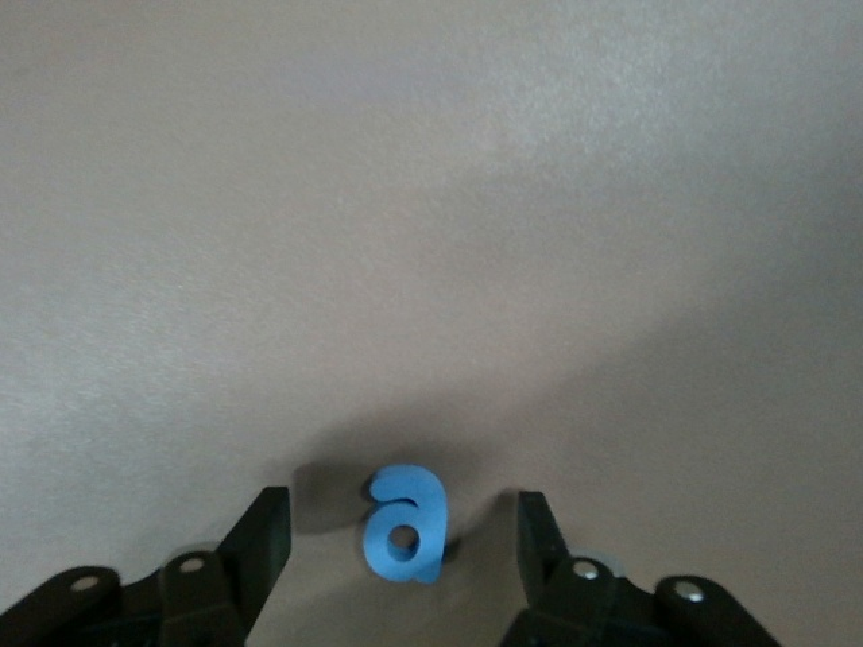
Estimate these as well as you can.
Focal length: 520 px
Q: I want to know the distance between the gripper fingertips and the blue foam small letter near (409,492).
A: Around 2.1 centimeters, I'd say.
